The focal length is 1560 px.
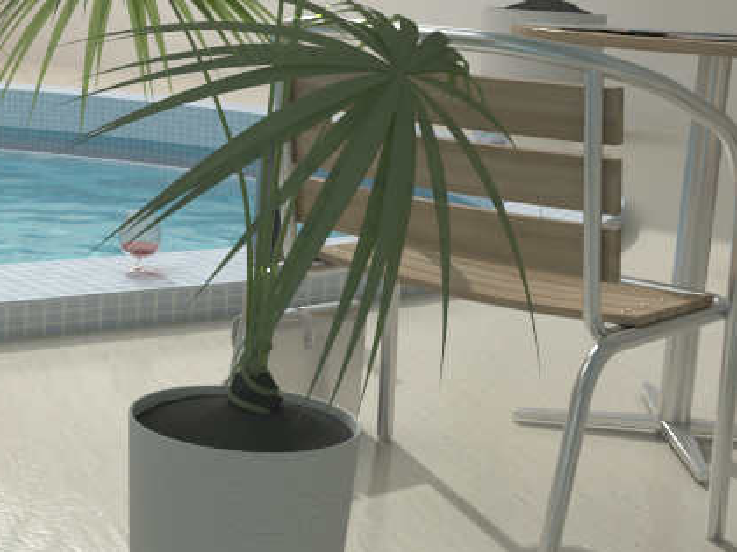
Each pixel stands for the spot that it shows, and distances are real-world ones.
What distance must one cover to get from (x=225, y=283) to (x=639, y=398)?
951 mm

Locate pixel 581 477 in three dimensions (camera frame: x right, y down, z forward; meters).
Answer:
(0.34, 0.33, 2.64)

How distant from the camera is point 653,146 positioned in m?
8.21

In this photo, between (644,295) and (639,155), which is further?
(639,155)

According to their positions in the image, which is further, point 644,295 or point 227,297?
point 227,297

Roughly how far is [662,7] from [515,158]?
7.44 metres

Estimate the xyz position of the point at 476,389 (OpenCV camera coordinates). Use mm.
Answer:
(207, 223, 3122)

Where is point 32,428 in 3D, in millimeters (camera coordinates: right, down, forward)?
(-567, 260, 2600)

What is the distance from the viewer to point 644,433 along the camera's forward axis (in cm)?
293

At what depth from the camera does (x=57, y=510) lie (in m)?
2.23

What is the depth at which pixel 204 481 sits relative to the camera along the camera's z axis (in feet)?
5.06

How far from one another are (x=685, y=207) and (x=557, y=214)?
7.09 ft

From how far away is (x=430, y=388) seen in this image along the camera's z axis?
3103 millimetres

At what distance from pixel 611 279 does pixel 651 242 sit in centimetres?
312

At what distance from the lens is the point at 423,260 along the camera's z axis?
8.06 feet

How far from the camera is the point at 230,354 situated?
127 inches

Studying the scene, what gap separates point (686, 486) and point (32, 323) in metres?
1.36

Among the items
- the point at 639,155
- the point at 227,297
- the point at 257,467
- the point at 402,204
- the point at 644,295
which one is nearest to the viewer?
the point at 402,204

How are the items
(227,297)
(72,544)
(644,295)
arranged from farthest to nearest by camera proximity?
1. (227,297)
2. (644,295)
3. (72,544)

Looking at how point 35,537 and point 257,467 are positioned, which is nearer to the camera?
point 257,467

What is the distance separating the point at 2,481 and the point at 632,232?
3.31 metres

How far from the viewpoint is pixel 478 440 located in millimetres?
2784

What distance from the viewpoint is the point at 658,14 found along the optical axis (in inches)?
363
